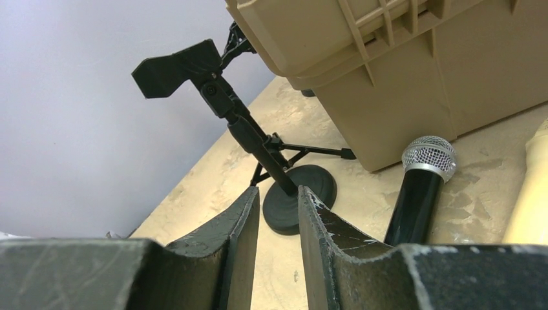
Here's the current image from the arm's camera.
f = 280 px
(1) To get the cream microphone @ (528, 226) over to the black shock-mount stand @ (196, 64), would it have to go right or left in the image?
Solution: left
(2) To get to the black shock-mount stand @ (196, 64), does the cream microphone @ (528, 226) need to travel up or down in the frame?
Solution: up
